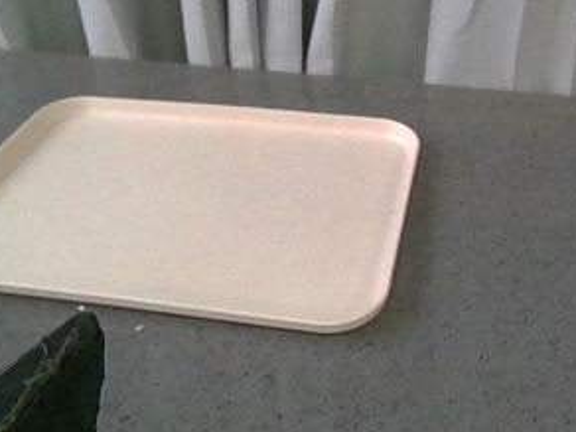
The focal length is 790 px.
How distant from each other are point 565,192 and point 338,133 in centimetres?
17.9

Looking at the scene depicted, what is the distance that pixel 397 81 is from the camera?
68.6cm

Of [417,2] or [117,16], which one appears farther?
[117,16]

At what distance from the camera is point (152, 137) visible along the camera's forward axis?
62.7cm

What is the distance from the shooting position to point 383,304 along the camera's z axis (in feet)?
1.495

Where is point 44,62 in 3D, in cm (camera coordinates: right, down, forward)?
(-22.9, -14.6, 75.8)

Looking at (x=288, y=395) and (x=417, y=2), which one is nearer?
(x=288, y=395)

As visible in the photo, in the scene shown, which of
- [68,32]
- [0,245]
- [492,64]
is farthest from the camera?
[68,32]

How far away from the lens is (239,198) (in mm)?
552

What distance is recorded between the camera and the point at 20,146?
0.614 m

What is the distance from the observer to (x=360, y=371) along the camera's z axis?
0.418 meters

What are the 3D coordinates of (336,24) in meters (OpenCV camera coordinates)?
(0.042, -0.165, 0.666)

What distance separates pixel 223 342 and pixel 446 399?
0.125m

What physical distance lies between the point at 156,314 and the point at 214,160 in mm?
164

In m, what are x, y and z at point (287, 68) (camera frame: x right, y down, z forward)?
(0.000, -0.135, 0.710)

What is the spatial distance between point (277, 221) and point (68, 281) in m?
0.135

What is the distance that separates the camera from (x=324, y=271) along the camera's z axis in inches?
19.00

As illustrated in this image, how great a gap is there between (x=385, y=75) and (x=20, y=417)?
64.4 cm

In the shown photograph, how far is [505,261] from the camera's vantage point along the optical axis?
47.9cm

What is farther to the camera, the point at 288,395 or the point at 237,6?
the point at 237,6

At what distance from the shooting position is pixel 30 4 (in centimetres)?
77.7

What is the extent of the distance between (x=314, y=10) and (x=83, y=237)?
28.8cm

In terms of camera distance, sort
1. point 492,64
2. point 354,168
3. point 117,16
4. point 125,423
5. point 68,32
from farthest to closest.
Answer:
point 68,32, point 117,16, point 492,64, point 354,168, point 125,423
